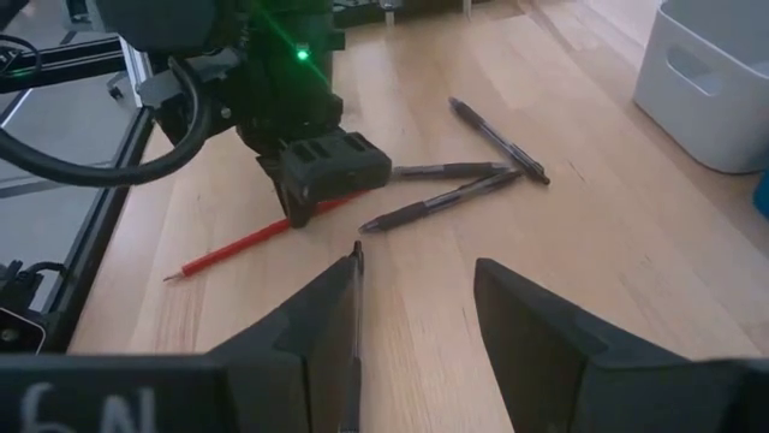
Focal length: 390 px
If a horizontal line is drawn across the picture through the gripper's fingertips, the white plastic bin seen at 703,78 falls above it.
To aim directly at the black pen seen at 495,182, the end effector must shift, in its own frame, down.
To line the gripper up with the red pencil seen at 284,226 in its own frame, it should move 9.1cm left and 6.2cm down.
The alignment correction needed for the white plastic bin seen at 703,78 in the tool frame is 23.1cm right and 5.2cm up.
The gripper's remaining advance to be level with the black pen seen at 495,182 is 21.3cm.
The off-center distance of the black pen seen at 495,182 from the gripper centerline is 8.2cm right.
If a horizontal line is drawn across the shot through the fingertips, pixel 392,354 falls below it.
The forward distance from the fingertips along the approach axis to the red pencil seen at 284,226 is 19.7cm.
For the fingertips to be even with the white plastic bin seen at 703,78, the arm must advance 21.3cm.
